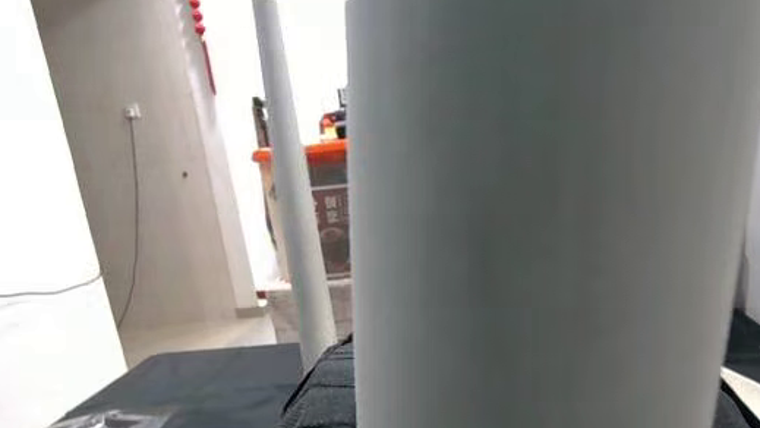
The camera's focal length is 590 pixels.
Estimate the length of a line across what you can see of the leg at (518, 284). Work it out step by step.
True span ≈ 3.9 cm
Edges: (356, 284), (734, 284)
Apparent span = 734 - 356 = 378 px
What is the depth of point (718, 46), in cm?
5.1
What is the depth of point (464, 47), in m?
0.050
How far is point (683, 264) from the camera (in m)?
0.055
